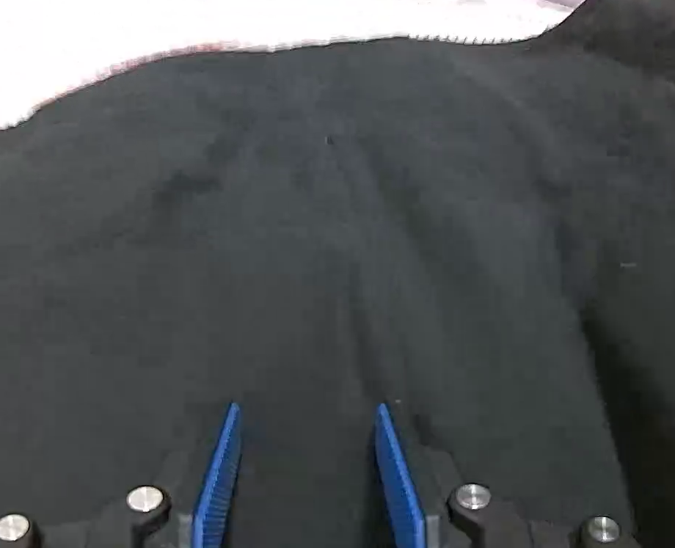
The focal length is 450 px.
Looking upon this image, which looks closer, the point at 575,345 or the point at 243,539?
the point at 243,539

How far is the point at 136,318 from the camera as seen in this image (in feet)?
0.458

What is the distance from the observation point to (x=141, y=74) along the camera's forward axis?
0.222 metres

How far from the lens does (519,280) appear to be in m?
0.156

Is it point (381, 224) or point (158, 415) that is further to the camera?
point (381, 224)

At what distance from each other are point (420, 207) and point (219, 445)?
4.67 inches

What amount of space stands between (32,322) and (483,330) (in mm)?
158

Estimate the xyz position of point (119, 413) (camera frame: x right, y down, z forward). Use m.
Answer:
(-0.066, 0.042, 0.121)

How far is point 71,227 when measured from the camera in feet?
0.517

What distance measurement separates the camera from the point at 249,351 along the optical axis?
137 millimetres

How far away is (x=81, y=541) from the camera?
6.1 centimetres

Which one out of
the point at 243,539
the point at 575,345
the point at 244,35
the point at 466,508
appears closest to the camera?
the point at 466,508

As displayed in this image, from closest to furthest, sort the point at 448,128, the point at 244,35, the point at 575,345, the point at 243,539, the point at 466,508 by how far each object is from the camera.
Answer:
the point at 466,508
the point at 243,539
the point at 575,345
the point at 448,128
the point at 244,35

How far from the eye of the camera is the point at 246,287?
15.0 centimetres

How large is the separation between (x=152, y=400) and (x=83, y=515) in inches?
1.67

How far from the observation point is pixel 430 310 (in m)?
0.149

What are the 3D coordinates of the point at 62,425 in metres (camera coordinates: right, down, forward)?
(-0.086, 0.046, 0.116)

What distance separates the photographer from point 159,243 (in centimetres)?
15.8

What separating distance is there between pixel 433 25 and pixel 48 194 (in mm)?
348

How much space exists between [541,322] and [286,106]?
15.4 centimetres

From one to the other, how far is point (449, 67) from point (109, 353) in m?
0.227

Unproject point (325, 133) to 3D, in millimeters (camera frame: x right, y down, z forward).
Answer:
(-5, -65, 202)
